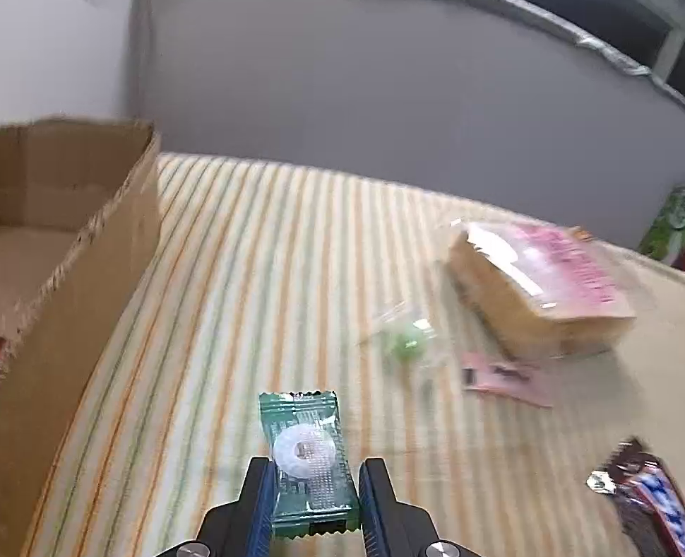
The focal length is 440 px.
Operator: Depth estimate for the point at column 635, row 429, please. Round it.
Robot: About 19 cm.
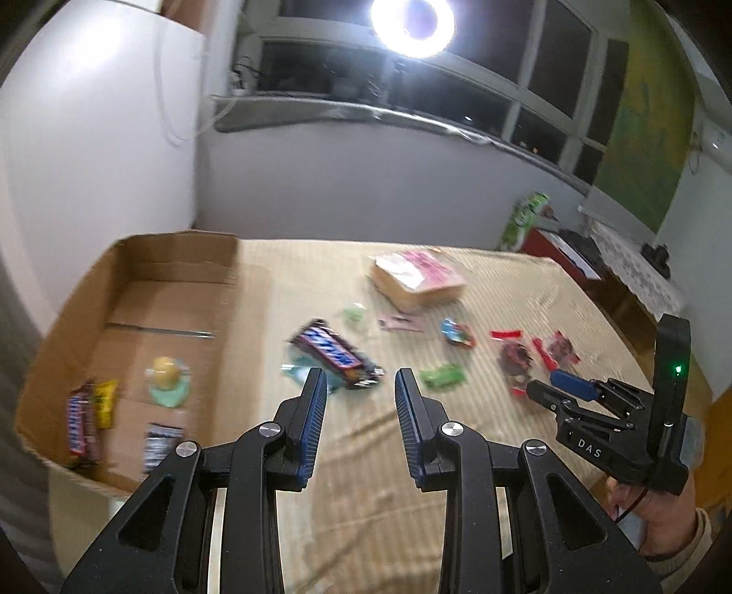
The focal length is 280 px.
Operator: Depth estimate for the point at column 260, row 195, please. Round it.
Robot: About 74 cm.
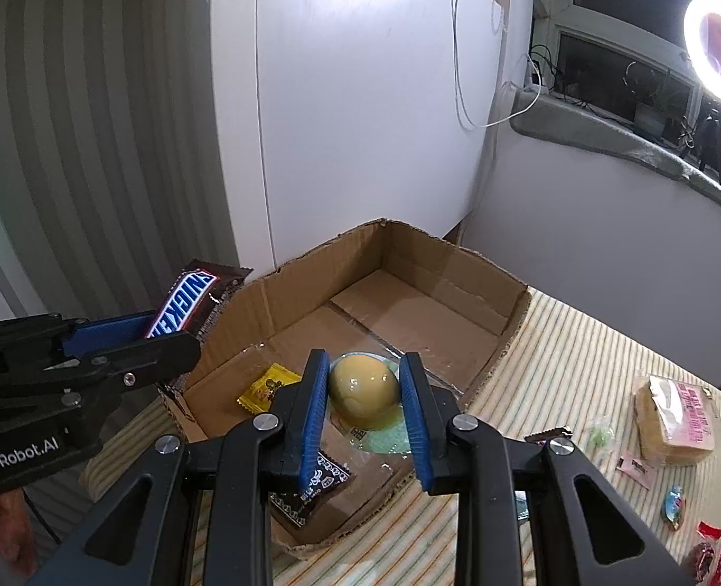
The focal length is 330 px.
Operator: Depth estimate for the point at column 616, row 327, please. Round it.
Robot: About 67 cm.
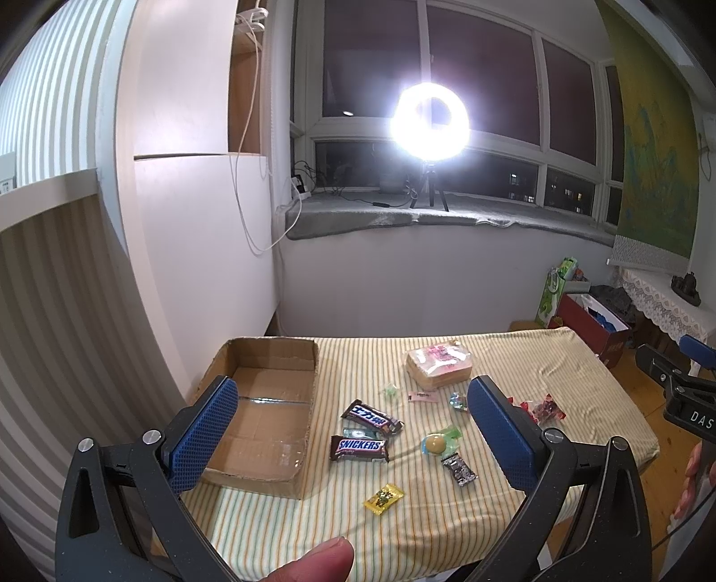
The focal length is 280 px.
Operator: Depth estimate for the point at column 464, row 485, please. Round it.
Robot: About 27 cm.
